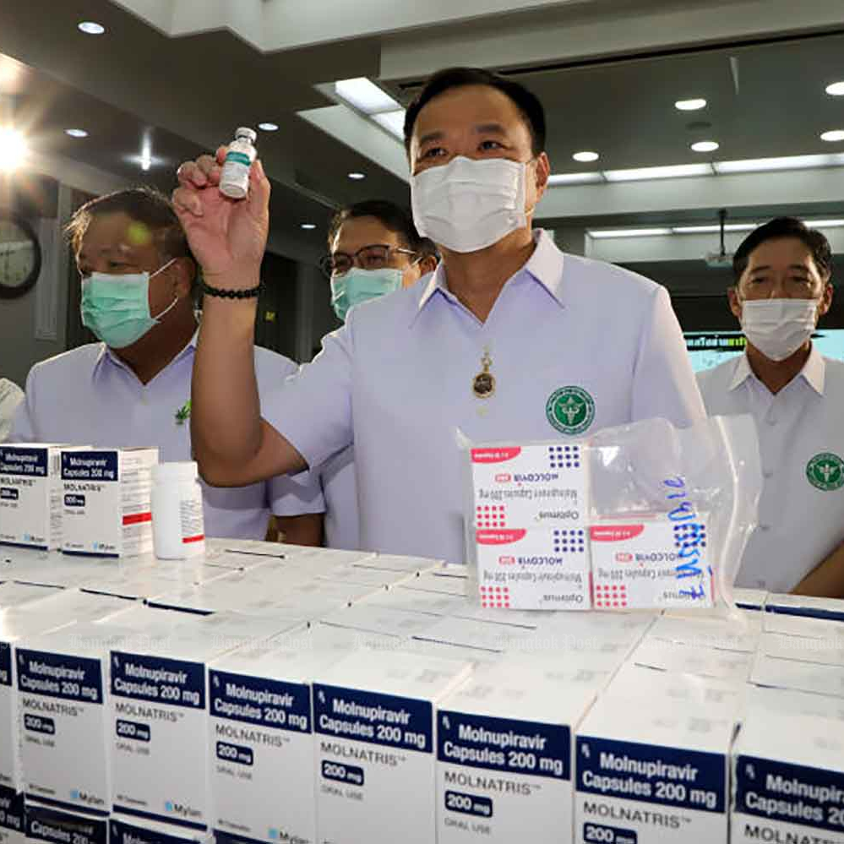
Nearer to camera: the white medicine box at pixel (107,501), or the white face mask at pixel (470,202)?
A. the white face mask
B. the white medicine box

B. the white medicine box

